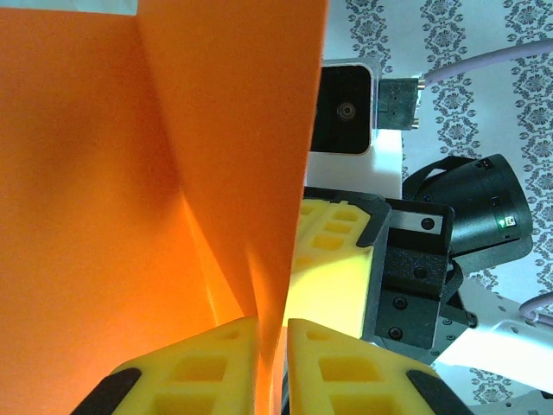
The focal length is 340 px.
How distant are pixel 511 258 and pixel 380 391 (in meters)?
0.23

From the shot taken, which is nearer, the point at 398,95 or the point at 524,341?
the point at 398,95

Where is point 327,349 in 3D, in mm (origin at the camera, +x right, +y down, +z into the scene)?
(12, 29, 71)

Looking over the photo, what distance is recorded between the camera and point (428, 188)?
226 mm

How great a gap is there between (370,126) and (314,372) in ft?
0.40

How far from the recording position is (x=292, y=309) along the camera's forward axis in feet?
0.35

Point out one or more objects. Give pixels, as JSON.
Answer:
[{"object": "paper", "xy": [155, 173]}]

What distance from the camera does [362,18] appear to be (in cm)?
68.6

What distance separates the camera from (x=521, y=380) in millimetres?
278

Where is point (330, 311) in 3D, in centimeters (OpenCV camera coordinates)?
(1.9, 3.3, 11.0)

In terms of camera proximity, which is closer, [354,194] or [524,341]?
[354,194]

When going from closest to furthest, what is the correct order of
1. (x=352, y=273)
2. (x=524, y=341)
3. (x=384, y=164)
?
(x=352, y=273) < (x=384, y=164) < (x=524, y=341)

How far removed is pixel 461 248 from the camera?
0.737 feet

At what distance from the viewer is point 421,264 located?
15.9cm

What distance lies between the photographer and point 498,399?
0.58 meters

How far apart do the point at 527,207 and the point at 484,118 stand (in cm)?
52.4

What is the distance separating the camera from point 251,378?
0.07 meters

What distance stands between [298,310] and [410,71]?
69.1 centimetres
